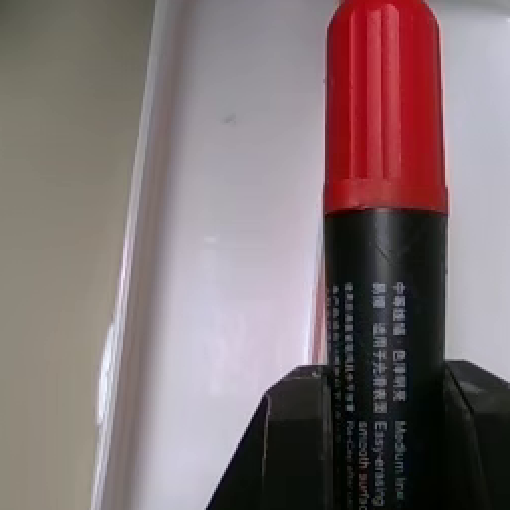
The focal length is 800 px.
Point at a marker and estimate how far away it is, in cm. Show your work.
Pixel: (386, 166)
Endpoints: (327, 354), (442, 354)
Size in pixels = 442 - 327 = 115 px
Actual size ≈ 1.6 cm
Distance = focal length * actual size / size in pixels = 800 * 1.6 / 115 = 11.1 cm
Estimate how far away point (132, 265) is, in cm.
15.3
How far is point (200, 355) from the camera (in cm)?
15.3
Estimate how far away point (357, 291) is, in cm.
10.9
